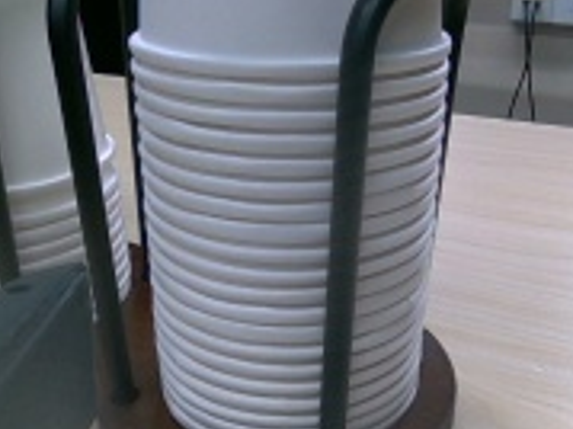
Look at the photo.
Checking: how far is the wall socket at (558, 4) from my camera right now, in mm? 1482 mm
Tell me how far into the scene the point at (241, 20) sits, measured from the camera. In mm, please. 134 mm
Could you estimate how far the point at (244, 308) is from the camera, in mm? 156 mm
Depth-wise, the point at (481, 286) or the point at (334, 216): which comes first? the point at (334, 216)
Which of the point at (219, 94) and the point at (30, 180) is at the front, depth-wise? the point at (219, 94)
the depth at the point at (331, 78), in mm? 136 mm
